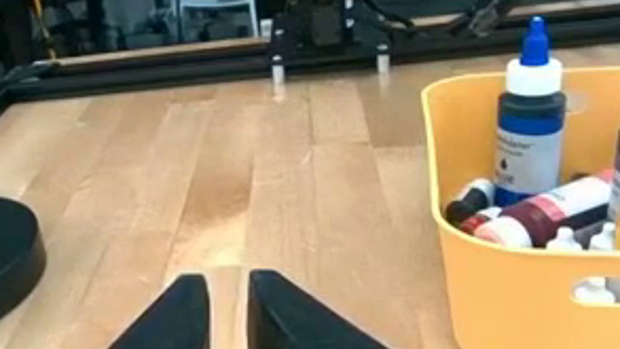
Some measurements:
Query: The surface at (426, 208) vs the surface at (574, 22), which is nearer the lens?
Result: the surface at (426, 208)
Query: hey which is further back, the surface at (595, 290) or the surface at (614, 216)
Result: the surface at (614, 216)
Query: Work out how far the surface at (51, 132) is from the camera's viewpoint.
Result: 0.654 m
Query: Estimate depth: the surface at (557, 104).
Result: 0.412 m
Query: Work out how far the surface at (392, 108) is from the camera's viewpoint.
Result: 0.641 m
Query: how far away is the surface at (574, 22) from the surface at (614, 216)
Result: 0.494 m
